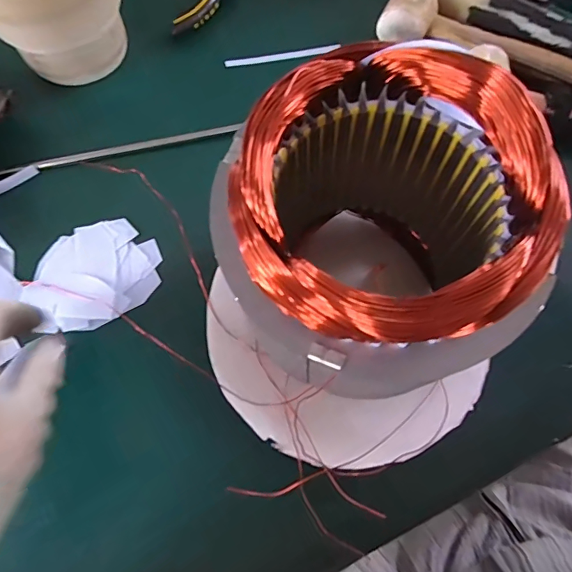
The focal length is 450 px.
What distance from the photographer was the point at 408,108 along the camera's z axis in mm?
214

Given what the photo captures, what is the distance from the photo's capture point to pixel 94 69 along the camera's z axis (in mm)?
394

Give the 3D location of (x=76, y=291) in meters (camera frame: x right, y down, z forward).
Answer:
(-0.155, 0.003, 0.342)

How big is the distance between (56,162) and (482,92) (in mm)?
334

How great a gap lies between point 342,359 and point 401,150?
5.04 inches

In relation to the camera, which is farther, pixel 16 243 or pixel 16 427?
pixel 16 243

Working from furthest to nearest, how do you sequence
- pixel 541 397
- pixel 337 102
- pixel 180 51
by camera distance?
pixel 180 51 > pixel 541 397 > pixel 337 102

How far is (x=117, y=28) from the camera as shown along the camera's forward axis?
0.386 m

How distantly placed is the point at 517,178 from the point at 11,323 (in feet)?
0.879

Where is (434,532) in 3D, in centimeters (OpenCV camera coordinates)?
(13.0, 21.3, 39.9)

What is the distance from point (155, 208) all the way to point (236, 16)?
21.9cm

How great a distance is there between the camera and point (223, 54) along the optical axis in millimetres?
418

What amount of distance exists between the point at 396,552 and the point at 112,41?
50.3 cm

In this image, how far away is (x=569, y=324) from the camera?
0.339 meters

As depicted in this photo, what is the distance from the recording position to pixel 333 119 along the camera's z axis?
0.218 meters

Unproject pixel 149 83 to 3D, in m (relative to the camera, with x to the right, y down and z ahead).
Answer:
(-0.128, -0.191, 0.420)

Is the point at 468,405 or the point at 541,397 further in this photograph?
the point at 541,397

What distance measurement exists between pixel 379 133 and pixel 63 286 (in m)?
0.254

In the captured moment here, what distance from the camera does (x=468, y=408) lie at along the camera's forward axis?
0.983 ft

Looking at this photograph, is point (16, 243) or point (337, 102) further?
point (16, 243)

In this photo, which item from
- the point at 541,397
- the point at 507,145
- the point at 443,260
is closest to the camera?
the point at 507,145

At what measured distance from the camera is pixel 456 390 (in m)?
0.308

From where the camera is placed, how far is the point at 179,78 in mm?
419
